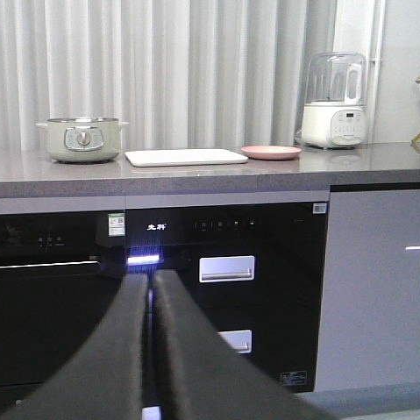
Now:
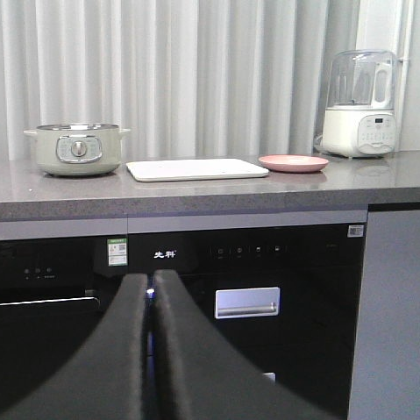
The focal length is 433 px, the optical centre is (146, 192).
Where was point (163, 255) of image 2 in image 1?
[155, 227]
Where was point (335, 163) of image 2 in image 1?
[312, 153]
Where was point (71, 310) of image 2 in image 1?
[77, 272]
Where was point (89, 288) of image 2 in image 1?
[93, 255]
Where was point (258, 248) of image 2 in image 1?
[235, 222]
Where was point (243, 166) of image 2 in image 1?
[226, 154]
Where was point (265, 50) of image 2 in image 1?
[250, 52]
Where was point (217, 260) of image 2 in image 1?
[200, 232]
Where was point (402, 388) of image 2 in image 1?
[364, 347]
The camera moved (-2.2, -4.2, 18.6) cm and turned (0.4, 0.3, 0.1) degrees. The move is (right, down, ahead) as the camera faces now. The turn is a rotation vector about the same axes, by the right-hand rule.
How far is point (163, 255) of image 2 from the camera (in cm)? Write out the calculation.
Same point in image 1: (155, 227)
Lens distortion: small
With the camera's turn undone = (155, 227) rotated by (-0.4, -0.3, -0.1) degrees = (153, 230)
Disparity in y = 230 − 255 = -25 px
Pixels from centre = 230 − 192 = 38 px
Depth = (focal length × move down − pixels from centre × move ahead) / disparity = (433 × (-4.2) − 38 × 18.6) / (-25) = (-1818.6 − 706.8) / (-25) = -2525.4 / (-25) = 101.0 cm
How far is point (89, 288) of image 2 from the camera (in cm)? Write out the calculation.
Same point in image 1: (93, 255)
Lens distortion: small
With the camera's turn undone = (93, 255) rotated by (-0.4, -0.3, -0.1) degrees = (91, 258)
Disparity in y = 258 − 288 = -30 px
Pixels from centre = 258 − 192 = 66 px
Depth = (focal length × move down − pixels from centre × move ahead) / disparity = (433 × (-4.2) − 66 × 18.6) / (-30) = (-1818.6 − 1227.6) / (-30) = -3046.2 / (-30) = 101.5 cm
